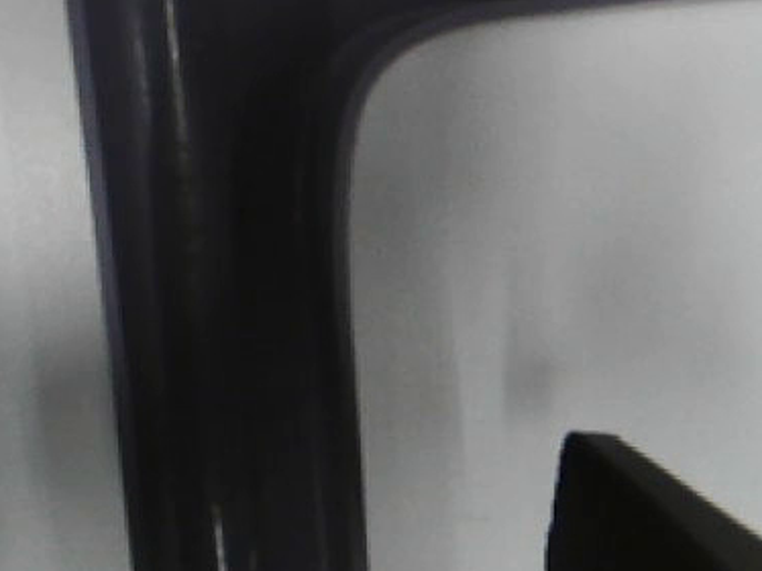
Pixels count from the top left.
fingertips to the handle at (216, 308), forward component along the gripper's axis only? 0.022 meters.
